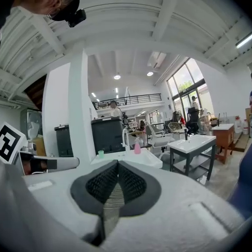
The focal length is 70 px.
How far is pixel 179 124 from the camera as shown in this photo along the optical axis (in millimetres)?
2233

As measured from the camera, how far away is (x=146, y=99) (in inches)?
254.63

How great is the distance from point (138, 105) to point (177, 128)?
187.03 inches

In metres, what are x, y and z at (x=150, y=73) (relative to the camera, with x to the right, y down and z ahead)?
(2.056, -4.214, 5.141)

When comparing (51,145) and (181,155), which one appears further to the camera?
(51,145)

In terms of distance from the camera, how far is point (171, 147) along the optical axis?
101.3 cm

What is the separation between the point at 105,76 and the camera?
5654 millimetres

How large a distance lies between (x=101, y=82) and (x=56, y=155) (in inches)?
255.95

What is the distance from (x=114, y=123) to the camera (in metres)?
1.183

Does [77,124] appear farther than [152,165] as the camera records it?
Yes

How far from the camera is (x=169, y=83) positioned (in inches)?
213.58

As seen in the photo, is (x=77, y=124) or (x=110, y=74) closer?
(x=77, y=124)

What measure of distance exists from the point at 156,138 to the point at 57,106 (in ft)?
7.276

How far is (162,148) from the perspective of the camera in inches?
61.30

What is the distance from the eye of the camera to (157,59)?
3702 mm

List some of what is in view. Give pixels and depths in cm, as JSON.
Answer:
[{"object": "bottle", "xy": [137, 147], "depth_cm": 94.2}]

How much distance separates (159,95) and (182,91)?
2346 millimetres

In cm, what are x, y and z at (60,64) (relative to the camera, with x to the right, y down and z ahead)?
(-130.1, -126.5, 88.6)
